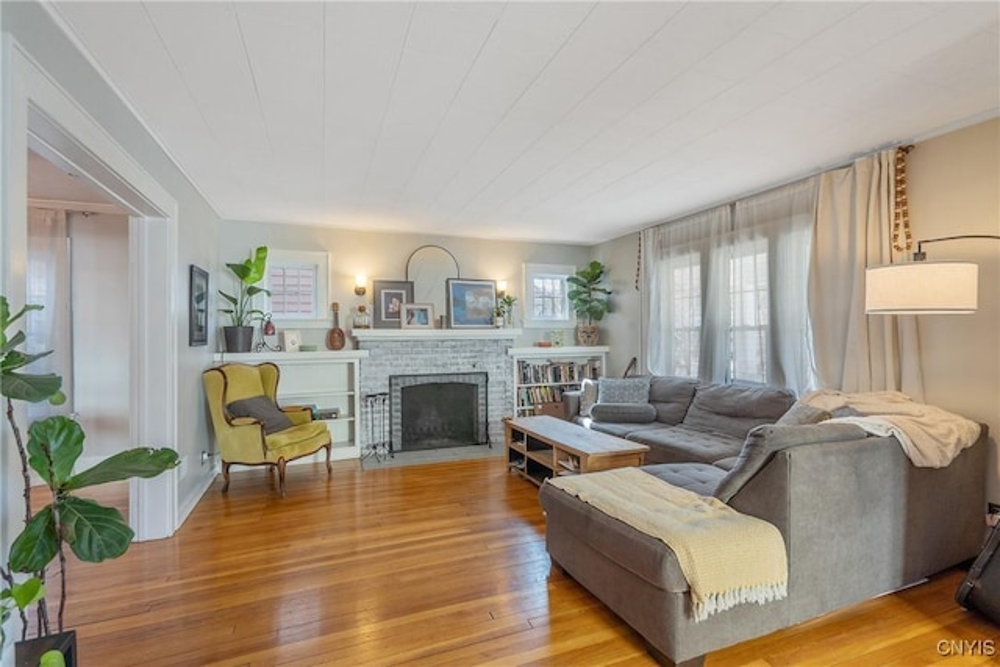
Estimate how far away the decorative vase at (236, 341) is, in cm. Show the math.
Edges: (223, 337), (253, 337)
True size ≈ 27.5 cm
Size in the image = 253 - 223 = 30 px
Focal length ≈ 480 px
Distance from the camera = focal length * true size / size in the image = 480 * 27.5 / 30 = 440.0 cm
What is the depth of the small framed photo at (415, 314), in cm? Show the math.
Edges: (400, 316), (434, 316)
True size ≈ 37.5 cm
Size in the image = 434 - 400 = 34 px
Distance from the camera = focal length * true size / size in the image = 480 * 37.5 / 34 = 529.4 cm
